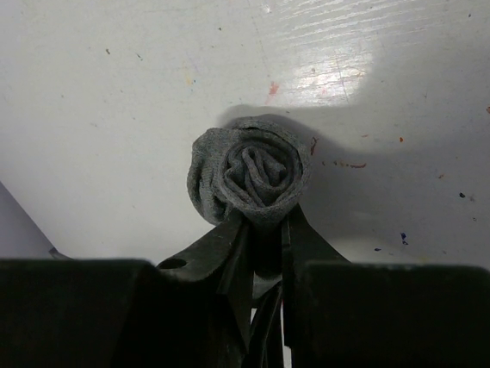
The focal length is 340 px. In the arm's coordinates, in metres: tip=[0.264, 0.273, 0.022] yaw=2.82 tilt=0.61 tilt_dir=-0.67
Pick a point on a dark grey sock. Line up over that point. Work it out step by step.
Dark grey sock: at (250, 174)
Going straight down, the gripper lands at: (286, 184)
Error right in the image ≈ -0.002 m
Error up in the image ≈ 0.022 m
Image right, in the arm's axes = (cos(yaw), sin(yaw)) = (cos(2.82), sin(2.82)) = (-0.949, 0.316)
Image up, in the arm's axes = (-sin(yaw), cos(yaw)) = (-0.316, -0.949)
Move = error right * image right + error up * image up = -0.002 * (-0.949, 0.316) + 0.022 * (-0.316, -0.949) = (-0.005, -0.022) m
New position = tip + move = (0.264, 0.273) + (-0.005, -0.022) = (0.259, 0.251) m
Distance to move = sqrt((-0.005)^2 + (-0.022)^2) = 0.023 m
Lined up before the move (within 0.02 m)? 0.023 >= 0.02, so no
